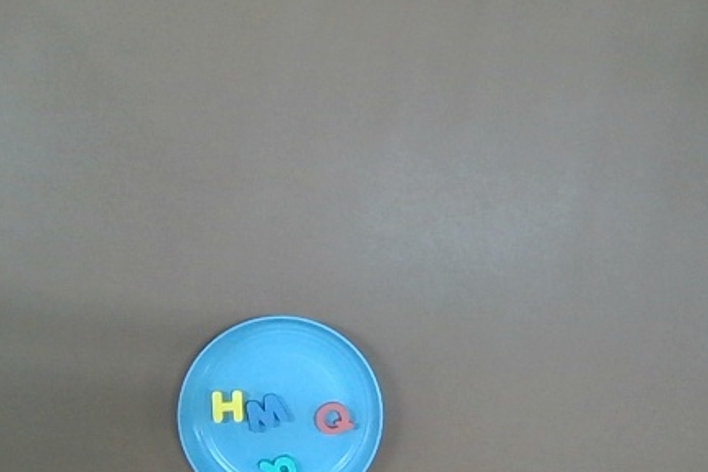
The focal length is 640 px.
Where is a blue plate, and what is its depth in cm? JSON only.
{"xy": [282, 397], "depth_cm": 63.0}
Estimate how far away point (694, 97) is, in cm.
64.3
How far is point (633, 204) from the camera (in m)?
0.646
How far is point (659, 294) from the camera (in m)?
0.654
